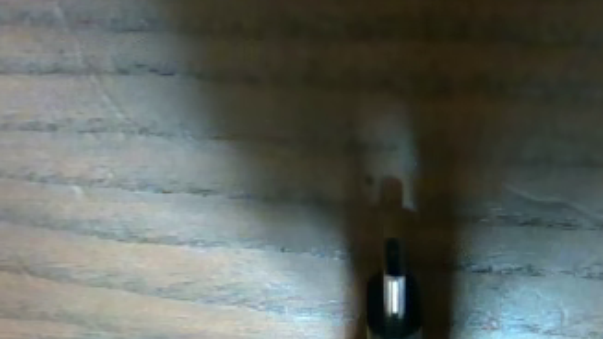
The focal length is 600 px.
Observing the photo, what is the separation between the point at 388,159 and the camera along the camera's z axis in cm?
6.3

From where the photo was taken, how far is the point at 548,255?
2.66 inches

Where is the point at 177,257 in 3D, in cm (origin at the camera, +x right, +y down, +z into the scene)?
(-1.6, 1.2, 8.0)

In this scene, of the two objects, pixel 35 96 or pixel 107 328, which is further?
pixel 107 328

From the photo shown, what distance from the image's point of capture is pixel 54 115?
0.068 metres

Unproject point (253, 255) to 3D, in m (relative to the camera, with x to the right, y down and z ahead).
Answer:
(-0.006, 0.011, 0.077)

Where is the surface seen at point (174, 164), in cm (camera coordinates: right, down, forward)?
(-1.4, 0.0, 7.0)

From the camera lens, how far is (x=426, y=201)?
66 mm

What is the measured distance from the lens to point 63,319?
95mm

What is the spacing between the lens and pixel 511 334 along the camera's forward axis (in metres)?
0.078

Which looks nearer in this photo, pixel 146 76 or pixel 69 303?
pixel 146 76

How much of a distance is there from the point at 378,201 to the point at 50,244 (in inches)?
1.77

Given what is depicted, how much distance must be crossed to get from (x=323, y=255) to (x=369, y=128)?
0.021 m

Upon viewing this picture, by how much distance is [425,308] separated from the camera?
0.078 metres

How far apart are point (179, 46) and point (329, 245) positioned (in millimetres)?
29

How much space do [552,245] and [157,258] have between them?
0.165ft

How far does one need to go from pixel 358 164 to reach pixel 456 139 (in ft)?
0.036

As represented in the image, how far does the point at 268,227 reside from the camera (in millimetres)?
74

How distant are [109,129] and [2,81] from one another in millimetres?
11

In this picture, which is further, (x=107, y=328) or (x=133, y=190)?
(x=107, y=328)

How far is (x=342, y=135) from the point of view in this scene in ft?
0.206
